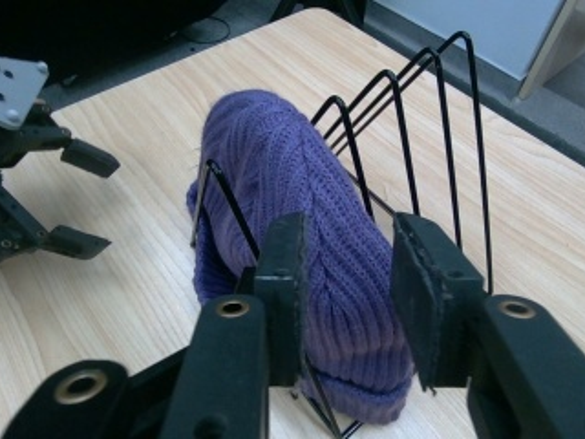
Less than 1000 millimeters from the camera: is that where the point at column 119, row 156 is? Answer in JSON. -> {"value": true}
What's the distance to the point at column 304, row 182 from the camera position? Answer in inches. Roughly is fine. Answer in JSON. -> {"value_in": 6}
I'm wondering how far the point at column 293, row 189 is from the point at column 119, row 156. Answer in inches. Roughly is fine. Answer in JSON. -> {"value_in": 12}
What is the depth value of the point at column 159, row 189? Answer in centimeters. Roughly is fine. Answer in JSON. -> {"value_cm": 38}
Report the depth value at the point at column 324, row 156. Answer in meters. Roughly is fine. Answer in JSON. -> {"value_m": 0.16}
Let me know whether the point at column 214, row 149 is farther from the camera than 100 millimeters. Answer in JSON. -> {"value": true}
